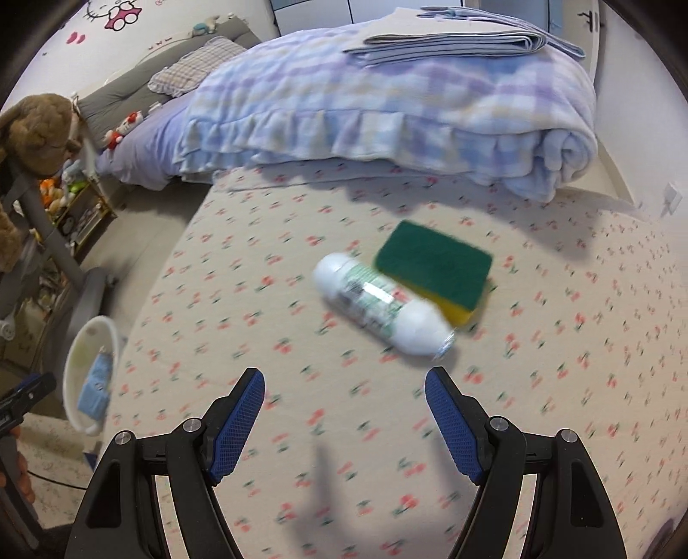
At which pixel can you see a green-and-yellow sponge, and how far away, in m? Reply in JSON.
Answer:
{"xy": [434, 267], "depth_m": 0.192}

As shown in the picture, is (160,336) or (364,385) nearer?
(364,385)

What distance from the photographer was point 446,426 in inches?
3.49

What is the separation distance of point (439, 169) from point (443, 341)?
0.177 meters

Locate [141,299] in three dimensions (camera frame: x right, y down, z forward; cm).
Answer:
(-69.7, -1.1, 70.6)

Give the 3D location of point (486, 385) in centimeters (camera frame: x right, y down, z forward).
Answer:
(10.4, 6.2, 17.1)

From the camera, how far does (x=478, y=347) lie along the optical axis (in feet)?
0.609

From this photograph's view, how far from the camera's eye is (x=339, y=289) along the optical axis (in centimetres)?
19.4

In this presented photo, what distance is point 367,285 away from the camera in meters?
0.186

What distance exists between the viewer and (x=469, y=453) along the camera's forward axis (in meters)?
0.066

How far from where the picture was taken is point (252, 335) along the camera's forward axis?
221 millimetres

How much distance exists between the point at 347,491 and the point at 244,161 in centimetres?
43.5

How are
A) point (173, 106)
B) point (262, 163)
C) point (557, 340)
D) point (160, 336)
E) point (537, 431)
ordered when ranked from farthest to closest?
point (173, 106), point (262, 163), point (160, 336), point (557, 340), point (537, 431)

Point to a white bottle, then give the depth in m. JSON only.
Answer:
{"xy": [379, 305], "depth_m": 0.179}

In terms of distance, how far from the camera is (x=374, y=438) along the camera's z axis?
0.168 m

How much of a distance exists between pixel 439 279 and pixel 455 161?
136 millimetres

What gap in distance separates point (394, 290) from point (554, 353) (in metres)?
0.150

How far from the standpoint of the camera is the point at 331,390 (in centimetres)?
19.0

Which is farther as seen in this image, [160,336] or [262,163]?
[262,163]
